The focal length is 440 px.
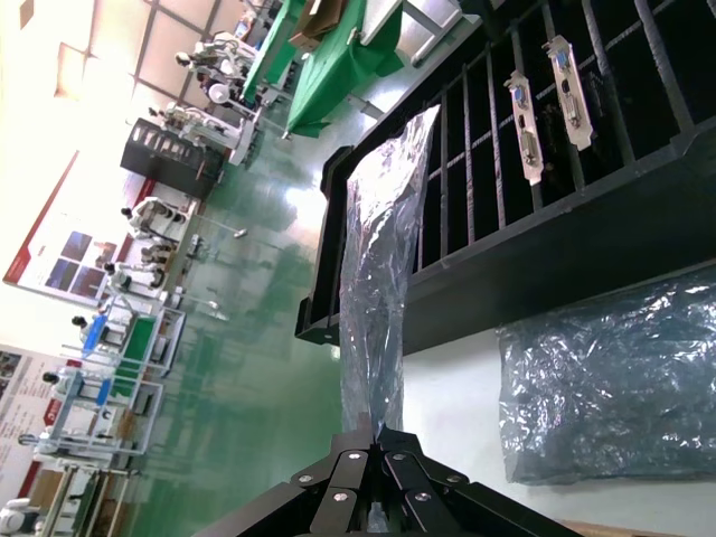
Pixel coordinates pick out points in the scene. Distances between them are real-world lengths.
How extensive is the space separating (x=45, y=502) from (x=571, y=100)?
23.254 feet

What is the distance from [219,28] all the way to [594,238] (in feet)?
26.36

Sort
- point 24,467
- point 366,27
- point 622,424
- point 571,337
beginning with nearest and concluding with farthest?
point 622,424 → point 571,337 → point 366,27 → point 24,467

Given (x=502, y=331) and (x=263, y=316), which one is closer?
(x=502, y=331)

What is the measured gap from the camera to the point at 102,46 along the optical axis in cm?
710.0

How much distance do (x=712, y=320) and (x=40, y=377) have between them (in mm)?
7843

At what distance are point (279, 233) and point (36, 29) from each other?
571.6 cm

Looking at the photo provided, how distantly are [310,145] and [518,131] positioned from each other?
4.11 meters

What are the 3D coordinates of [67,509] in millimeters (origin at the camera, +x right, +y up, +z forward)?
(-3485, -2949, 5266)

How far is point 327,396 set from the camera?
2.41 meters

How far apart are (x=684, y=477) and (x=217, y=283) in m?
5.68

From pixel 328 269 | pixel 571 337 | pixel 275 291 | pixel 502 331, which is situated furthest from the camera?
pixel 275 291

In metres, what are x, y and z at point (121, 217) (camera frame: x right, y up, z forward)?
(-3.999, 0.836, 7.466)

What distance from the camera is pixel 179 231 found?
4.61m

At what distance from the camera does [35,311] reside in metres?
6.52

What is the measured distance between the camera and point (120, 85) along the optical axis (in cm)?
762.4

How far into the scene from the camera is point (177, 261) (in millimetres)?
4598

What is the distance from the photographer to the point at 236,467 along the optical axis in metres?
3.11

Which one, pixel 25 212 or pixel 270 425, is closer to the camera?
pixel 270 425

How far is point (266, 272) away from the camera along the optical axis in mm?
4095

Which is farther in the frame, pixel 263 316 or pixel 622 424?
pixel 263 316

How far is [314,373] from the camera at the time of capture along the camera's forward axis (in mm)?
2615

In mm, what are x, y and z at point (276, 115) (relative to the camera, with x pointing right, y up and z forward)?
(-1091, 2102, 6114)
